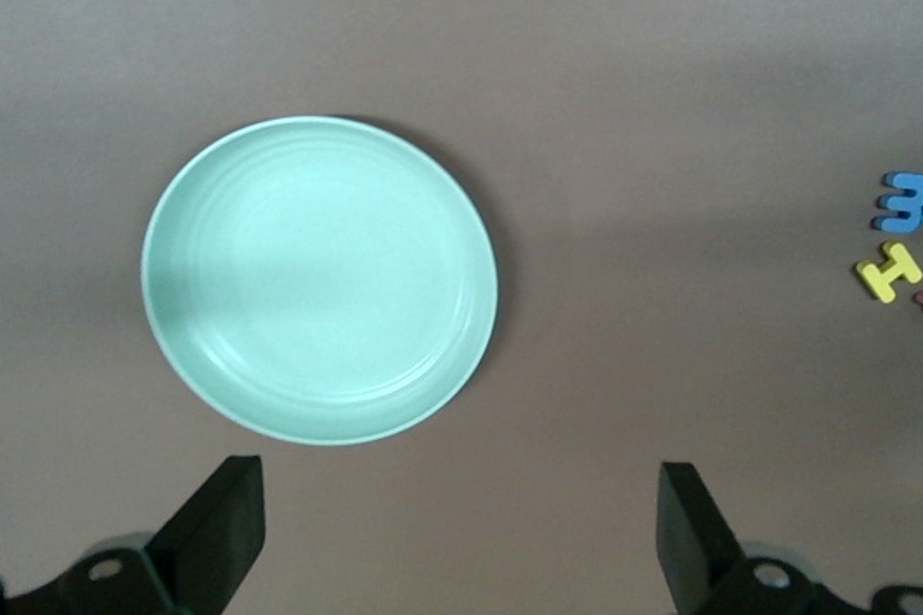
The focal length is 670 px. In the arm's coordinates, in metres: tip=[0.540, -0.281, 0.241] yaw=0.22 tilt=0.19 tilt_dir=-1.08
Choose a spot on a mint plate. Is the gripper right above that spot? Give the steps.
Mint plate: at (321, 276)
Going straight down, the gripper lands at: (464, 240)
Gap right in the image ≈ -0.087 m
Gap up in the image ≈ -0.022 m
Image right, in the arm's axes = (cos(yaw), sin(yaw)) = (cos(0.22), sin(0.22)) = (0.976, 0.218)
Image up, in the arm's axes = (-sin(yaw), cos(yaw)) = (-0.218, 0.976)
Move = gap right × image right + gap up × image up = -0.087 × (0.976, 0.218) + (-0.022) × (-0.218, 0.976) = (-0.080, -0.040) m
Goal = tip + move = (0.540, -0.281) + (-0.080, -0.040) = (0.460, -0.321) m
Distance to move = √((-0.080)² + (-0.040)²) = 0.089 m
Lined up (within 0.02 m)? 0.089 ≥ 0.02, so no
